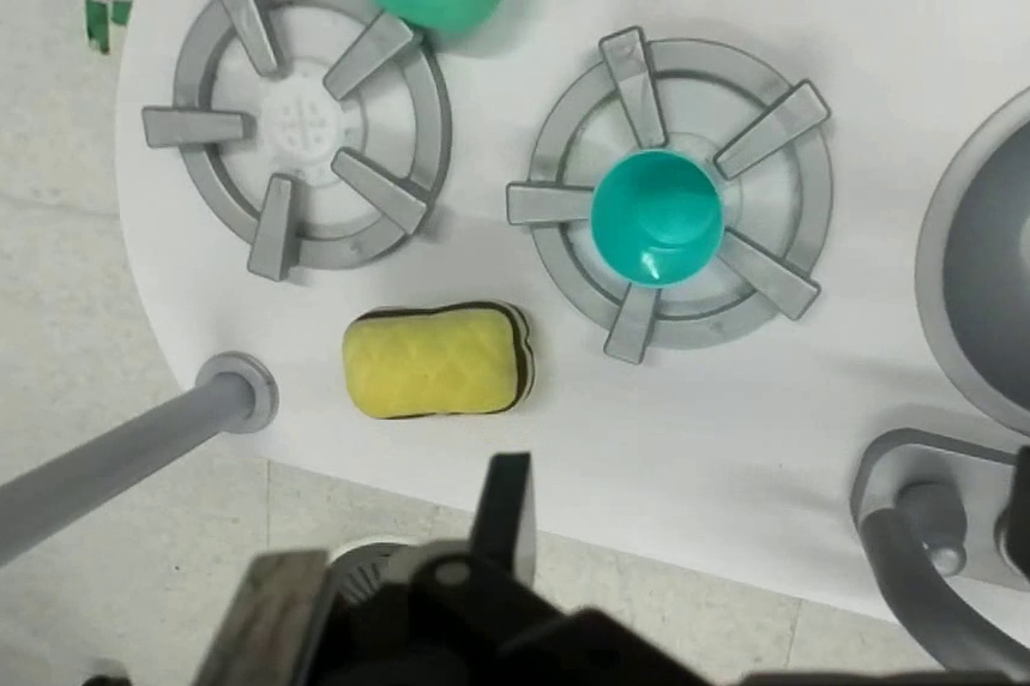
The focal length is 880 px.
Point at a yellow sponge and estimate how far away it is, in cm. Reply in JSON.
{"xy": [431, 361], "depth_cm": 43.0}
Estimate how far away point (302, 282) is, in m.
0.46
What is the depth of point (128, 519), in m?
1.35
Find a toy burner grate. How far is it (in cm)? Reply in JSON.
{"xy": [775, 128], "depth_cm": 38.7}
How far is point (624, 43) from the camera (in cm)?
38.6
